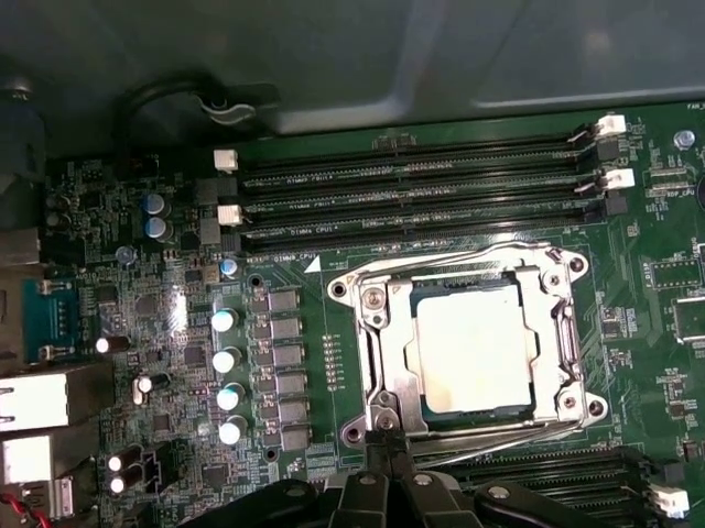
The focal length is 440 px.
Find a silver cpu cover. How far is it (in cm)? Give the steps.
Pixel: (466, 332)
Edge pixels: (360, 365), (576, 337)
Apparent size = √((576 − 360)² + (365 − 337)²) = 218 px
True size ≈ 8.3 cm
Distance = focal length × true size / apparent size = 440 × 8.3 / 218 = 16.8 cm
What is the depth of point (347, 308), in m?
0.169
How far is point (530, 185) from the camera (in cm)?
17.2
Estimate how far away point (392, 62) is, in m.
0.137
